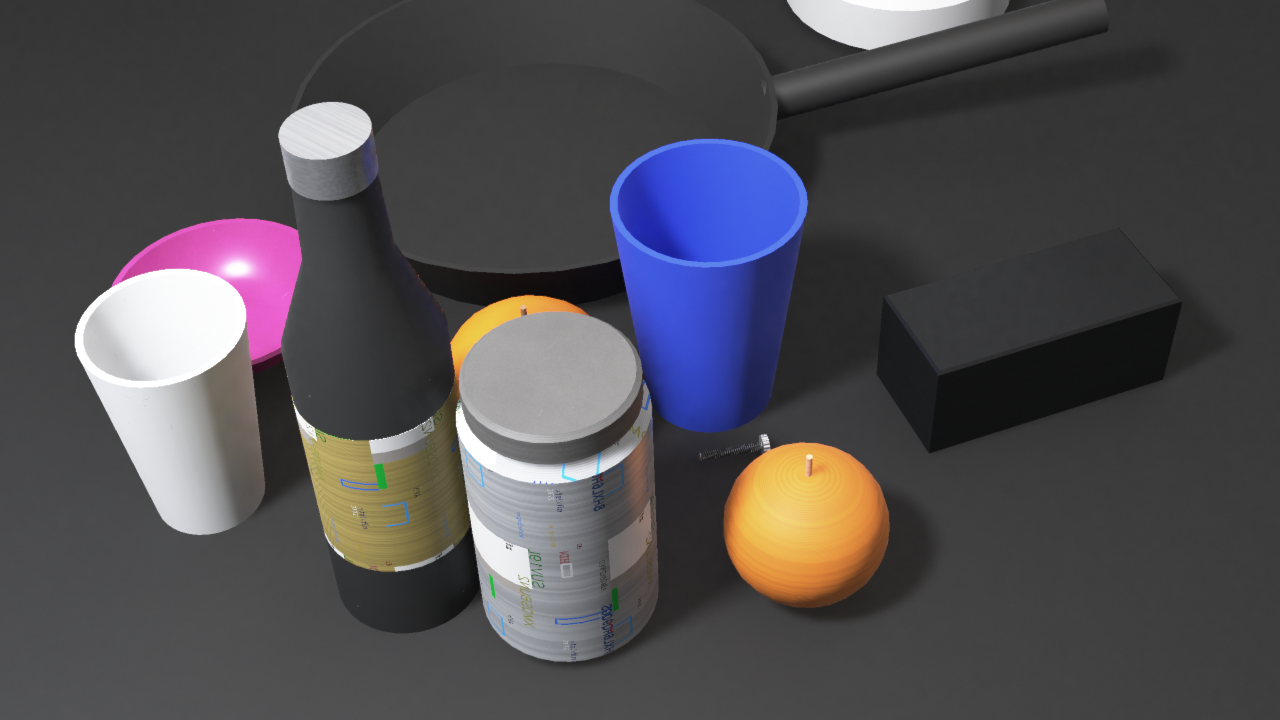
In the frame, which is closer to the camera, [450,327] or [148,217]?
[450,327]

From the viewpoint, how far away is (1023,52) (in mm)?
911

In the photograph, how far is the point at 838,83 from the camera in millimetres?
908

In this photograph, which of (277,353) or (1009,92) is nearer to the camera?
(277,353)

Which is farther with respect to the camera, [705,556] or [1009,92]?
[1009,92]

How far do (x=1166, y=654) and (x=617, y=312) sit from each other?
295 millimetres

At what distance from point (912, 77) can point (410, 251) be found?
10.30 inches

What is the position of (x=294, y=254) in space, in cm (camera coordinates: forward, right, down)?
(87.2, -16.4, -5.0)

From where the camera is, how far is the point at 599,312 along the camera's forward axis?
865mm

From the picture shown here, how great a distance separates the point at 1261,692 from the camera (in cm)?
70.5

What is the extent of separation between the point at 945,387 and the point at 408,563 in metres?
0.234

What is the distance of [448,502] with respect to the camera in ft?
2.290

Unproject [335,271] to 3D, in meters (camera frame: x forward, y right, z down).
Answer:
(0.617, -0.102, -0.030)

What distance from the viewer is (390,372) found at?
0.638 m

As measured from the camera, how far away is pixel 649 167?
2.540 feet

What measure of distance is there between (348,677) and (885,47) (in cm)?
41.2

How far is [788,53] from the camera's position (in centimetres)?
100.4
